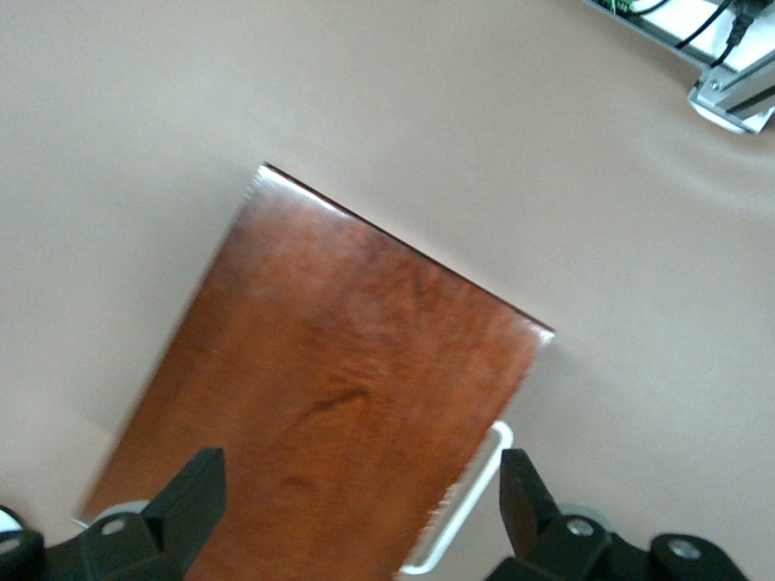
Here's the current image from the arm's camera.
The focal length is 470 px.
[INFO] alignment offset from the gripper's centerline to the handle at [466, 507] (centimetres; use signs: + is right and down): [+7.9, +15.4]
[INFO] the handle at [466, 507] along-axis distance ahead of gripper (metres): 0.249
